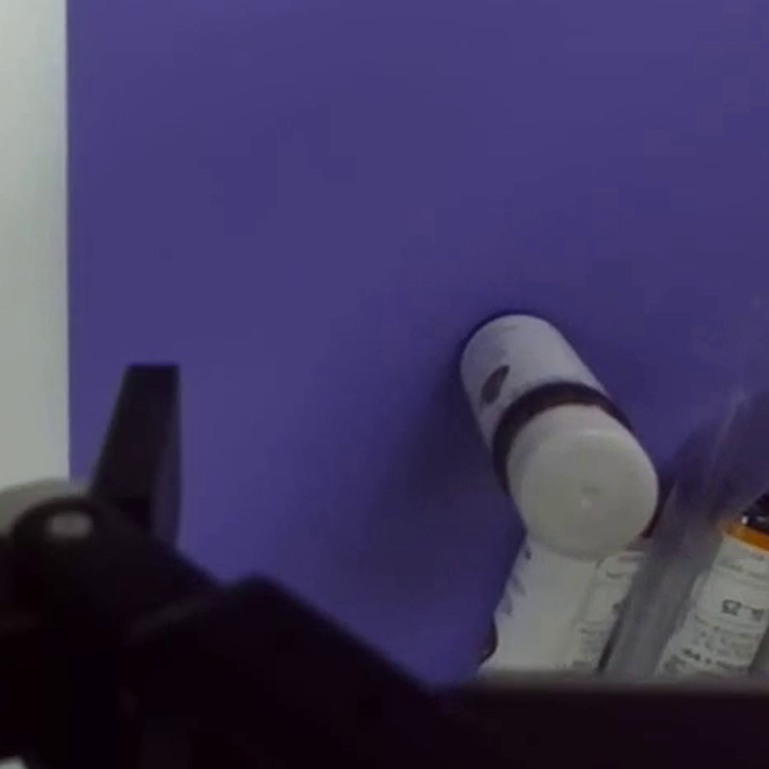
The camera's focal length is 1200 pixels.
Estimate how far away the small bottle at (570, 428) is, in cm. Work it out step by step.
True size ≈ 2.2 cm
Edges: (495, 465), (616, 406)
Size in pixels = √((616 - 495)² + (465 - 406)²) = 135 px
Depth = focal length · true size / size in pixels = 1200 · 2.2 / 135 = 19.6 cm
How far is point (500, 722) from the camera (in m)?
0.086
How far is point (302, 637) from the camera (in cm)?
9.2
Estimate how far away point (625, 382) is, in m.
0.267
